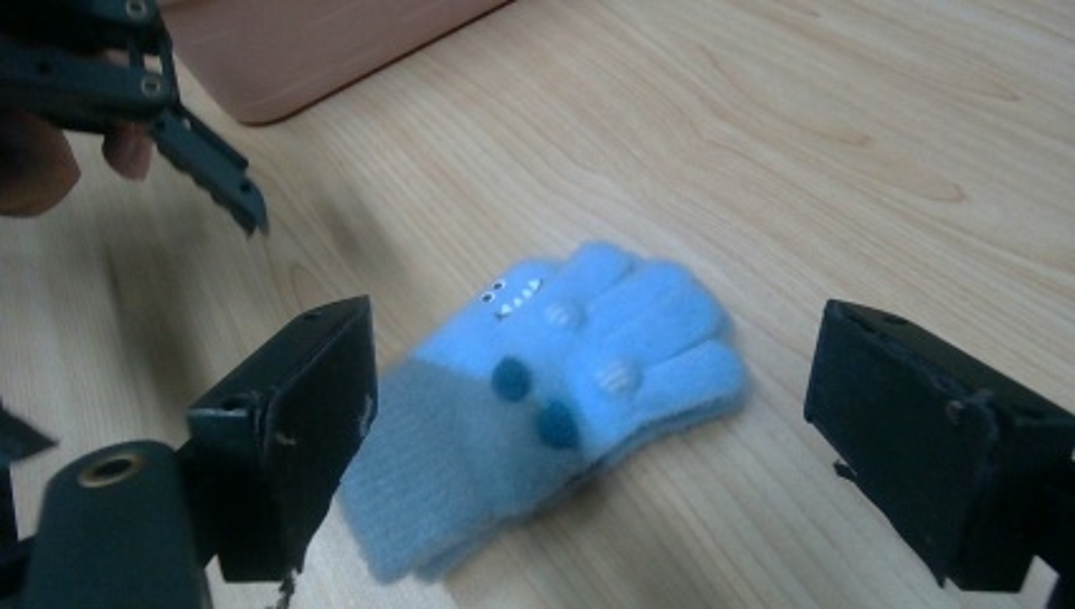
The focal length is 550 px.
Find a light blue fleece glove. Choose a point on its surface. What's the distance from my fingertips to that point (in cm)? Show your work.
Where the fingertips would meet: pixel (580, 336), depth: about 11.2 cm
Light blue fleece glove: pixel (579, 361), depth: about 18.1 cm
Forward = object depth - fingertip depth = 18.1 - 11.2 = 6.9 cm
Right of the fingertips: about 0.5 cm
Down from the fingertips: about 1.2 cm
Distance = sqrt(forward^2 + right^2 + down^2) = sqrt(6.9^2 + 0.5^2 + 1.2^2) = 7.0 cm
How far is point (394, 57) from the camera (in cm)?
30.6
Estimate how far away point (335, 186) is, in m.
0.263
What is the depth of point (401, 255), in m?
0.235
